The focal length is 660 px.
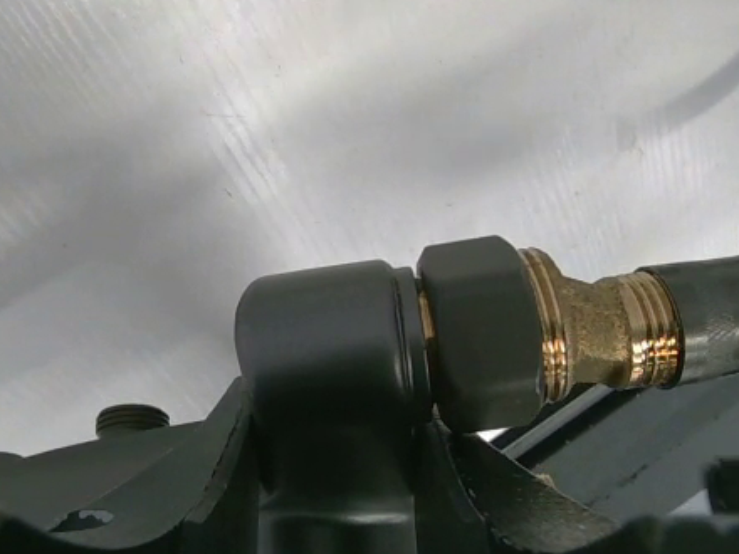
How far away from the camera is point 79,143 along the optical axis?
0.193 metres

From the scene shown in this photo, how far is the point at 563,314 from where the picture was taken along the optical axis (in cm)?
11.8

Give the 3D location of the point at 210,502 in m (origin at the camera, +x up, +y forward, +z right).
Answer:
(-0.028, 0.080, -0.020)

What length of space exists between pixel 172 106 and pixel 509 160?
5.07 inches

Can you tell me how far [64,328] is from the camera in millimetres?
215

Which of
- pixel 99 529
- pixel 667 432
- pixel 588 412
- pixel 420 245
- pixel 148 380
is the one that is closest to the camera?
pixel 99 529

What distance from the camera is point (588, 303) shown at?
0.395 ft

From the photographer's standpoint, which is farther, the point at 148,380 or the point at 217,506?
the point at 148,380

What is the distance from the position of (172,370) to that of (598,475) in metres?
0.267

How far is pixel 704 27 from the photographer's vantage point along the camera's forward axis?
27.0 cm

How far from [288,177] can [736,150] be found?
21.6 centimetres

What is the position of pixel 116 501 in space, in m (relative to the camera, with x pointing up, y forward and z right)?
(-0.028, 0.079, -0.031)

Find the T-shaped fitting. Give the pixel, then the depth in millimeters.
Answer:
(323,333), 114 millimeters

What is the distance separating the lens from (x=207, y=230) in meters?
0.221

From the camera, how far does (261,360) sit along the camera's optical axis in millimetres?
113

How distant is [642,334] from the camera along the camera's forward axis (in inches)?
4.74

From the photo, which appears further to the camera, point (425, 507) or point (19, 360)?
point (19, 360)

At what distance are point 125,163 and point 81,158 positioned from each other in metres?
0.012
